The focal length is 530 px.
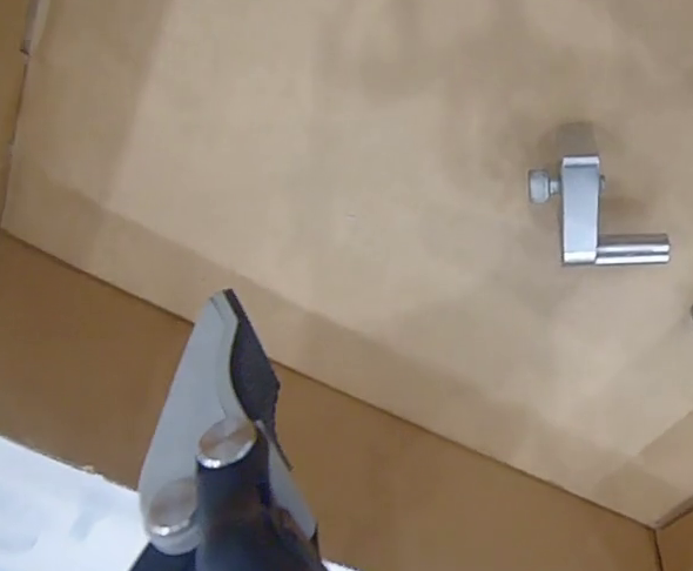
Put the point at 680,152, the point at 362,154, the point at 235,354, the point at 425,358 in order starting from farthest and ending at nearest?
1. the point at 425,358
2. the point at 362,154
3. the point at 680,152
4. the point at 235,354

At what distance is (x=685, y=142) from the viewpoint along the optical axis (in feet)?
0.456

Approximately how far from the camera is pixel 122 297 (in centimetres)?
23.1

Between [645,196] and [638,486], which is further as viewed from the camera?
[638,486]

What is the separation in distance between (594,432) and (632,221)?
0.105m

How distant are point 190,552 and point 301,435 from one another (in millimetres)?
124

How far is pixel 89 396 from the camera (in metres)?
0.209

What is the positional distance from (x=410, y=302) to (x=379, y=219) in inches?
1.39

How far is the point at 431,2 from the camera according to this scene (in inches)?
5.62

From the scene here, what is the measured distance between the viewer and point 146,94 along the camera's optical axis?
0.185 metres

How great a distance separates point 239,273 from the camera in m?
0.214

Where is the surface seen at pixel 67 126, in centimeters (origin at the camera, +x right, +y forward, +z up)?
(-7.9, 19.9, 5.0)

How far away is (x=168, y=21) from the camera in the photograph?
0.557ft

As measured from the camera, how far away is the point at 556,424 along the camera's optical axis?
0.711 ft

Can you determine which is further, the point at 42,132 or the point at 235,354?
the point at 42,132

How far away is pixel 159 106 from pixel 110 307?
78 millimetres

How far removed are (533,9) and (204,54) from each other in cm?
9.7

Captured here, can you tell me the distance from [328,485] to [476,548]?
0.207ft

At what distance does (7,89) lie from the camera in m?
0.195

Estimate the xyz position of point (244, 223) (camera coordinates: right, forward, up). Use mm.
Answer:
(-31, 202, 22)

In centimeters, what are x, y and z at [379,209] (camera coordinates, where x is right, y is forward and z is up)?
(1.3, 18.5, 2.6)

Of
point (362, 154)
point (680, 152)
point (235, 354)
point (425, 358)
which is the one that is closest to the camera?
point (235, 354)

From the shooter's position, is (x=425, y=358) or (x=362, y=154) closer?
(x=362, y=154)
